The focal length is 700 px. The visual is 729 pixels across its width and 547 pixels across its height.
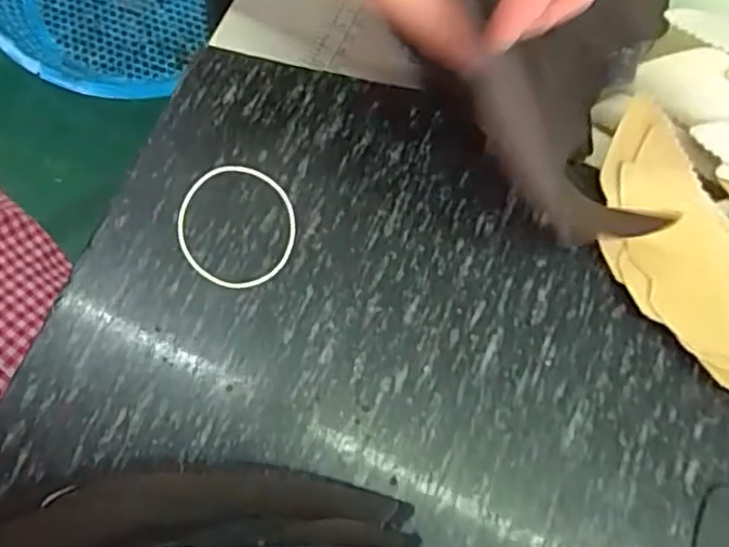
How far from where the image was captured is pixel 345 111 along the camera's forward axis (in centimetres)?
34.3

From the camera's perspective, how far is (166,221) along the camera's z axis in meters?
0.313

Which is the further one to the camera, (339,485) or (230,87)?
(230,87)

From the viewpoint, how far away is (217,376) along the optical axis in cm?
30.3

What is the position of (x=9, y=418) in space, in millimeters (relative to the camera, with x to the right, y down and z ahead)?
(-156, 64, 286)

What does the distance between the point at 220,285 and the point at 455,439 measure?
0.399ft

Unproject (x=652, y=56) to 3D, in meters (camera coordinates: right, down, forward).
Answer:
(0.133, -0.105, 0.357)

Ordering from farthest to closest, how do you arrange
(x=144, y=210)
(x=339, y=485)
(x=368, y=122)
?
(x=368, y=122), (x=144, y=210), (x=339, y=485)

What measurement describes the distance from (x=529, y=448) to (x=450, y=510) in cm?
4.4

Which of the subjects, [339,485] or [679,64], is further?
[679,64]

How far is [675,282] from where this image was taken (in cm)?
34.3

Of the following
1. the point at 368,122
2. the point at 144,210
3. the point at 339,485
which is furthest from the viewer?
the point at 368,122

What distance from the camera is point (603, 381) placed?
33.8cm

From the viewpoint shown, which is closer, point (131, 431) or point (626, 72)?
point (131, 431)

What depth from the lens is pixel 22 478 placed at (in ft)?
0.913

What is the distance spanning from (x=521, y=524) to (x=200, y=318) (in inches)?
6.32

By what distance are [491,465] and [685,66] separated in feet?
0.681

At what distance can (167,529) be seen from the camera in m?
0.259

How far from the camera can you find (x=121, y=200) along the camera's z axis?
311 mm

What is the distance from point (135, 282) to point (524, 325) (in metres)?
0.178

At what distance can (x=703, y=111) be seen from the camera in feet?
1.171

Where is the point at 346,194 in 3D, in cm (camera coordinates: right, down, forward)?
(-1.1, -3.8, 33.3)

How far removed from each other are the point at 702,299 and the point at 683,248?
24 millimetres
